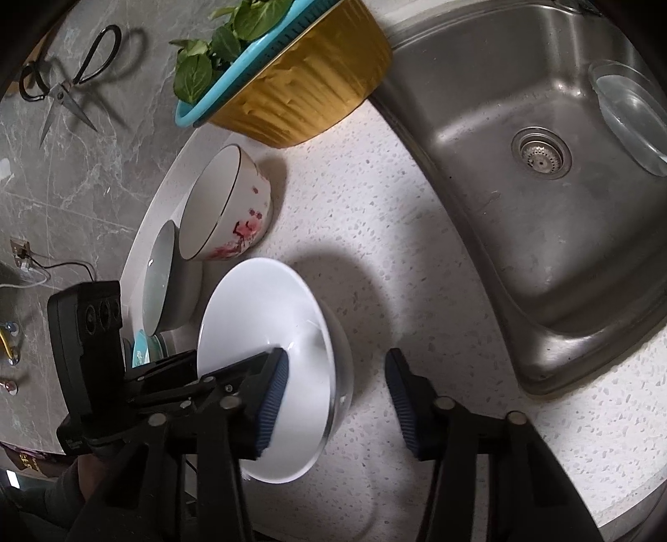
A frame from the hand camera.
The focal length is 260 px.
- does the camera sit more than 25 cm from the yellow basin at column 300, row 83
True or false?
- false
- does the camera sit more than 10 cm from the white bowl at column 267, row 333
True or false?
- true
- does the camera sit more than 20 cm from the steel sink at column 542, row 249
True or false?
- true
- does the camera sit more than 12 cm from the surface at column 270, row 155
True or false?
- true
